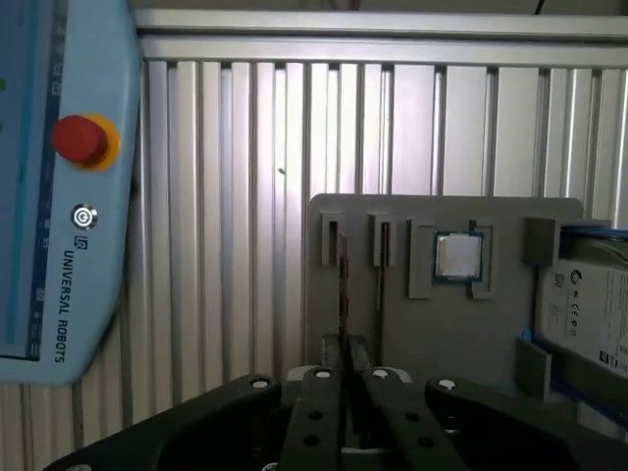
For the grey parts tray at pixel <412, 323> versus the point at <549, 426>, closer to the camera is the point at <549, 426>.
Measured from the camera, the point at <502, 287> sits behind the point at <81, 141> by 5.6 cm.
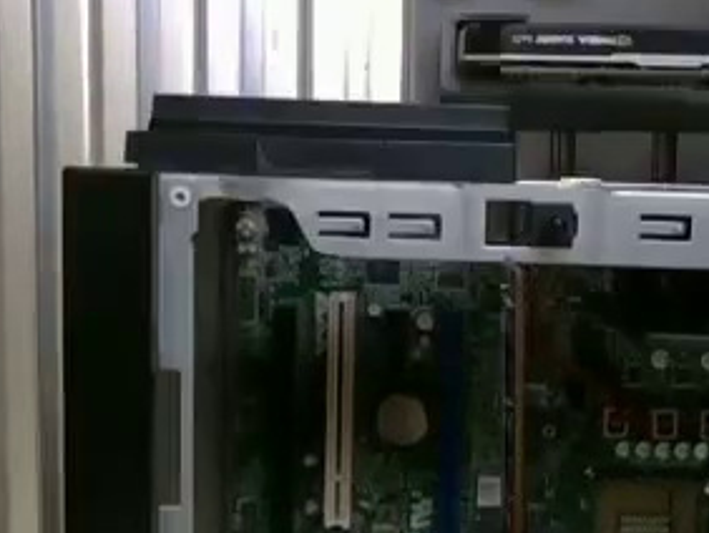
For the graphics card at pixel <617, 46> versus the point at <416, 16>, closer to the camera is the graphics card at pixel <617, 46>.
Measured from the camera, the point at <431, 350> sits behind the point at <594, 209> by 16.1 cm.
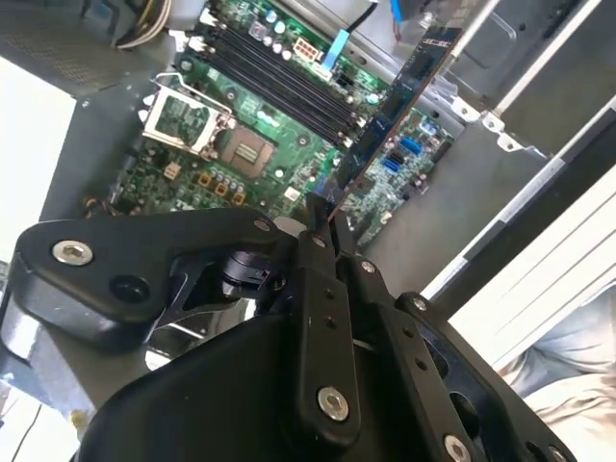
For the green motherboard at pixel <241, 163> versus the ram at pixel <396, 106>, closer to the camera is the ram.
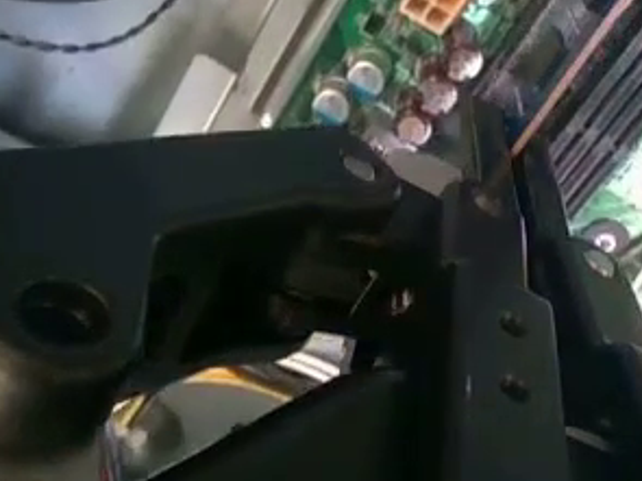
For the point at <477, 458> versus the point at <72, 1>, closer to the camera is the point at <477, 458>.
